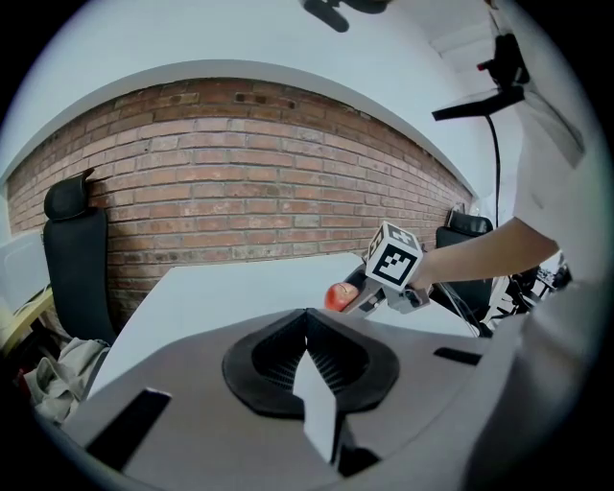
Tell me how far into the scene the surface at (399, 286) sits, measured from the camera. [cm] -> 19
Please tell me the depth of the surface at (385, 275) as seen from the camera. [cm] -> 19
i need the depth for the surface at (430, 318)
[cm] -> 29
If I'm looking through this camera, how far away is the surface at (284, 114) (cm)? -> 44
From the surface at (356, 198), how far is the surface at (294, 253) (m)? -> 0.39
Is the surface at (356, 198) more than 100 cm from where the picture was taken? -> no
